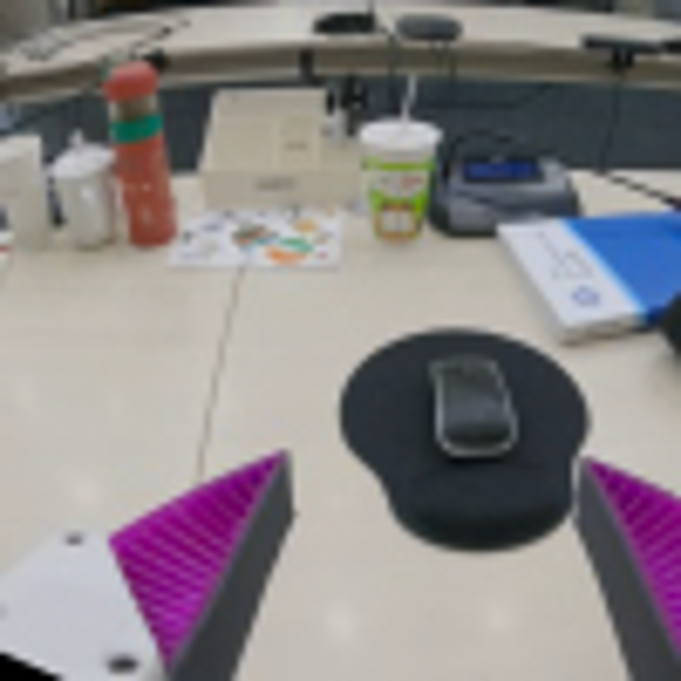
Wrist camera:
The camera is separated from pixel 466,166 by 75 cm.
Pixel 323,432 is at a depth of 49 cm.
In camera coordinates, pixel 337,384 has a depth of 53 cm.
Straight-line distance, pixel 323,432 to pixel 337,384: 6 cm.
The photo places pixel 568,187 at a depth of 74 cm.
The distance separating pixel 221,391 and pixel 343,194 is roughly 37 cm.
